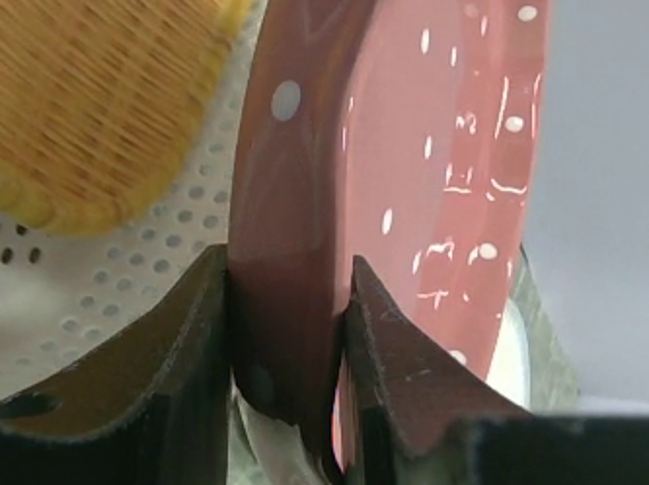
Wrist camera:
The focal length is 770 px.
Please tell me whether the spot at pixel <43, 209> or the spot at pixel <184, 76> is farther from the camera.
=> Looks like the spot at pixel <184, 76>.
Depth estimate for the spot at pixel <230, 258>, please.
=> About 125 millimeters from the camera.
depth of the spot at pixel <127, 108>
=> Around 280 millimeters.
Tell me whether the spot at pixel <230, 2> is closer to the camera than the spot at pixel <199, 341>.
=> no
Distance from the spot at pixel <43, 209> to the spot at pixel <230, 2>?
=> Close to 133 millimeters.
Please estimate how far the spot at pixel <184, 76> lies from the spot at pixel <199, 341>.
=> I'd say 223 millimeters.
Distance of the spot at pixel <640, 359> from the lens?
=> Roughly 981 millimeters from the viewpoint.
